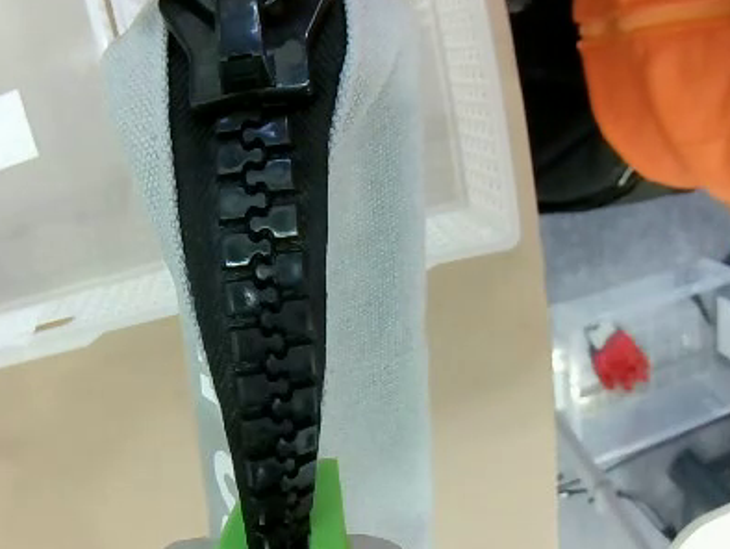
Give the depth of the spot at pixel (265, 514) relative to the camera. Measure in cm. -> ~11.4 centimetres.
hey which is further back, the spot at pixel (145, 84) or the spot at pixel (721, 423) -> The spot at pixel (721, 423).
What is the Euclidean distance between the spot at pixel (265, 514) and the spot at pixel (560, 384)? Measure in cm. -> ~152.3 centimetres.
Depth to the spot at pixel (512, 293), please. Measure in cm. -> ~48.6 centimetres.
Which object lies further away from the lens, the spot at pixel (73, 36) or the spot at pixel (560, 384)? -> The spot at pixel (560, 384).
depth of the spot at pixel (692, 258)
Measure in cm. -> ~153.2 centimetres.
